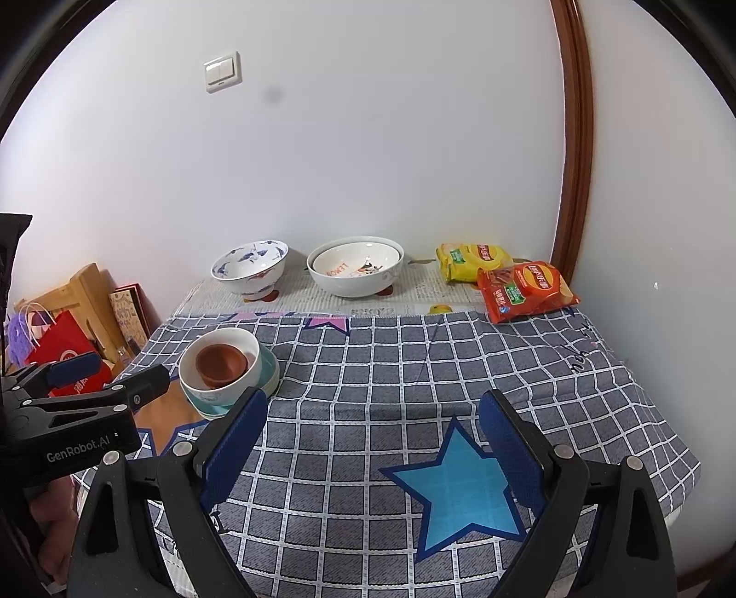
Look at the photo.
- the checked cloth seen at (414,368) z-depth: 15.6 in
- the spot at pixel (536,194) z-depth: 22.6 in
- the spot at pixel (368,331) z-depth: 18.3 in
- the spot at pixel (169,405) z-depth: 13.3 in
- the spot at pixel (185,509) z-depth: 1.8 in
- the spot at pixel (169,130) z-depth: 17.9 in
- the spot at pixel (500,405) observed depth: 3.8 in
